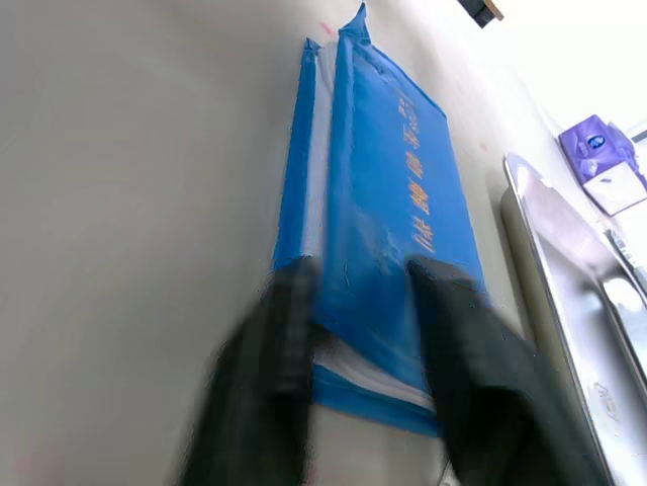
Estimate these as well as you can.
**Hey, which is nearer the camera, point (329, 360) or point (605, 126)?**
Point (329, 360)

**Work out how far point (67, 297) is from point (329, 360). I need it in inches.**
Approx. 2.2 inches

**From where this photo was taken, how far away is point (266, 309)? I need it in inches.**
Approx. 3.0 inches

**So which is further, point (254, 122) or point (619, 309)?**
Point (619, 309)

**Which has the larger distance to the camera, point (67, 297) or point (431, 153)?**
Point (431, 153)

